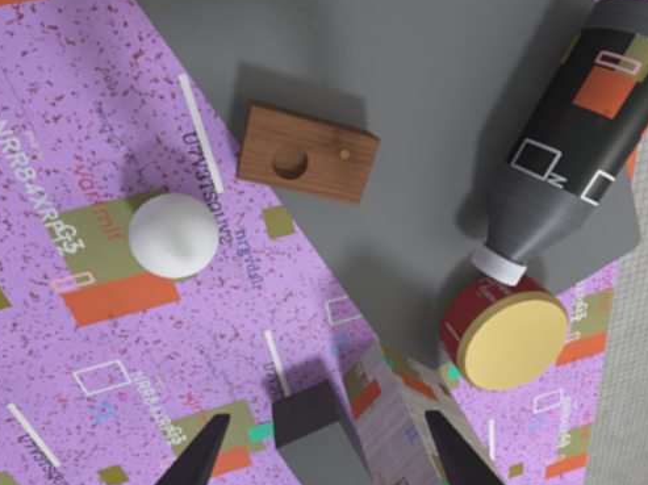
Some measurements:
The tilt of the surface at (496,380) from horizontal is 0°.
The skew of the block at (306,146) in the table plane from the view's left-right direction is 16°.
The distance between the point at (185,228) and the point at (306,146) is 3 inches.
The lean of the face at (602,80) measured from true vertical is 39°.
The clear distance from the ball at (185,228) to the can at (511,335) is 7 inches.
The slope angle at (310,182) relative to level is 0°.
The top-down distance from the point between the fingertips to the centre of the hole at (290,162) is 3 inches.
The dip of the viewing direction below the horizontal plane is 62°.
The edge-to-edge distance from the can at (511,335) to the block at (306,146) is 4 inches.
